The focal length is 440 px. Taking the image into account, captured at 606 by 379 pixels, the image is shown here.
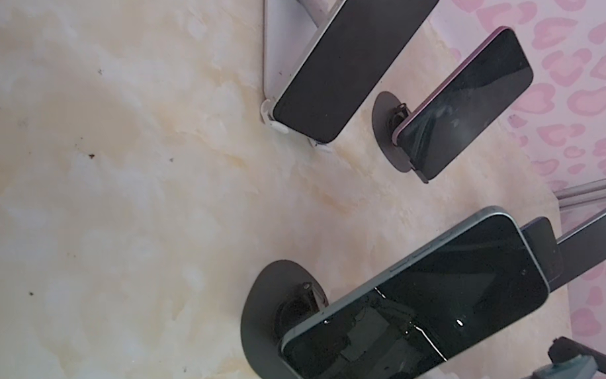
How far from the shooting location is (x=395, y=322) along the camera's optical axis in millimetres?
246

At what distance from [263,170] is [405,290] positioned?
0.479ft

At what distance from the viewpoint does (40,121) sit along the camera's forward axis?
0.239 metres

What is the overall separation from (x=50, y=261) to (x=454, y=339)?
217mm

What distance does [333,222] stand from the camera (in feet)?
1.247

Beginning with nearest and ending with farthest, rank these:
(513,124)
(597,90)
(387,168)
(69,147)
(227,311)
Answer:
(69,147) < (227,311) < (387,168) < (597,90) < (513,124)

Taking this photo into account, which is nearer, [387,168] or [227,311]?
[227,311]

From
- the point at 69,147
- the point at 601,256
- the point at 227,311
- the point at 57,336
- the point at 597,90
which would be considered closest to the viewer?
the point at 57,336

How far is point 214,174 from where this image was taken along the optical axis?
0.306m

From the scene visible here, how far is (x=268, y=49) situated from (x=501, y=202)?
473 millimetres

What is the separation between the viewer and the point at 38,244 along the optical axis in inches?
8.85

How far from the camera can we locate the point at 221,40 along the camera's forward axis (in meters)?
0.339

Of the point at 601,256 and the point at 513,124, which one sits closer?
the point at 601,256

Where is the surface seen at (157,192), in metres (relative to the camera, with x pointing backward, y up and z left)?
(-0.274, -0.002, 0.086)

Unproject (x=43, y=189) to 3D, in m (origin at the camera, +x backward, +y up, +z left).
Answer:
(-0.232, 0.000, 0.128)

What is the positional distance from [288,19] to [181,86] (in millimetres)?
129

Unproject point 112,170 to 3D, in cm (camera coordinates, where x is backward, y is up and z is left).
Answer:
(-25.9, 0.9, 10.5)

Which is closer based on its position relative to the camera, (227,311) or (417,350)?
(417,350)

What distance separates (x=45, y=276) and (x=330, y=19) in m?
0.220

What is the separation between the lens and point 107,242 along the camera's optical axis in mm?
247

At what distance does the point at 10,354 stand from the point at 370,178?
0.312m

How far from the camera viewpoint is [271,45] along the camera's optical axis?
369 millimetres

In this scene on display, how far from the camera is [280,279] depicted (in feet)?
1.061
